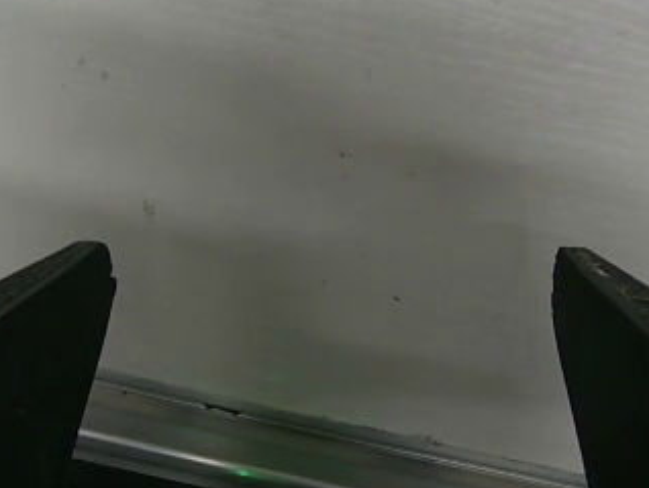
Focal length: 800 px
3D dist the point at [531, 440] to the point at [62, 164]	12 cm
distance between the point at [184, 176] and the point at [272, 129]	2 cm
the point at [184, 176] depth	17 cm
camera depth of the point at [62, 164]	17 cm
distance from the point at [564, 109] to the point at [205, 360]	10 cm
